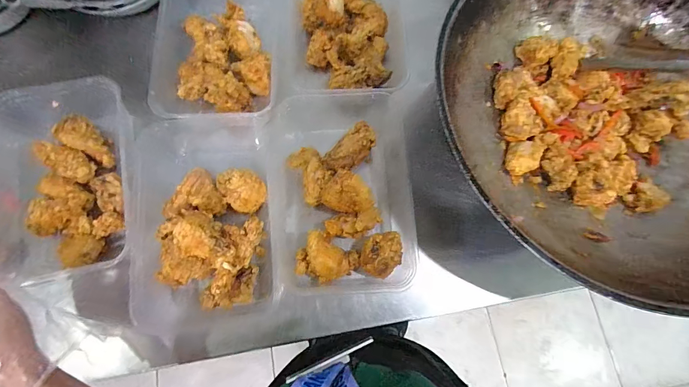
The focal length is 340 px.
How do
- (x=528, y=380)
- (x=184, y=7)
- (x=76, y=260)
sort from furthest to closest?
(x=528, y=380)
(x=184, y=7)
(x=76, y=260)

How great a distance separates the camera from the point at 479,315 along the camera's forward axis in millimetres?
1344

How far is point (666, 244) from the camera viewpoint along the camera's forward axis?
40.2 cm

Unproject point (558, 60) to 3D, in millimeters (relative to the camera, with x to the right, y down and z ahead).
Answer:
(294, -183, 474)

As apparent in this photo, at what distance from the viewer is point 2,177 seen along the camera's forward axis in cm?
42.8

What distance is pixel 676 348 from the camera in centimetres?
129.1

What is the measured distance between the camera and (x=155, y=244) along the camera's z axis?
1.357 ft

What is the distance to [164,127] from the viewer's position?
0.437 m

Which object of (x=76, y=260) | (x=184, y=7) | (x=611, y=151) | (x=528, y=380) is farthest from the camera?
(x=528, y=380)

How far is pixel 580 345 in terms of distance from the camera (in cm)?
128.1

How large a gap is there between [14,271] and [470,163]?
58.0cm

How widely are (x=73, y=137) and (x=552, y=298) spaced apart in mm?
1504

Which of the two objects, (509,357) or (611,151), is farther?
(509,357)

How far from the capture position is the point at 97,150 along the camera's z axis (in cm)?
46.0

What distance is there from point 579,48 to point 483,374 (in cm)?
123.2

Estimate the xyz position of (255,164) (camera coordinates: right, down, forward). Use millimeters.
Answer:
(-126, -41, 488)

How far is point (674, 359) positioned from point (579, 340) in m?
0.373

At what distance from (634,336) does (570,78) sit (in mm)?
1386

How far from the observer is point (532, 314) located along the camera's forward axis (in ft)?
4.260

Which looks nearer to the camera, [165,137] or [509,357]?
[165,137]

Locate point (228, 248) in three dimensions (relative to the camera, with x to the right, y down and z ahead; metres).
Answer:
(-0.129, 0.062, 0.383)

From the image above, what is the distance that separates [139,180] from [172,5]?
26.9 centimetres

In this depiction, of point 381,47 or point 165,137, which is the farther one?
point 381,47
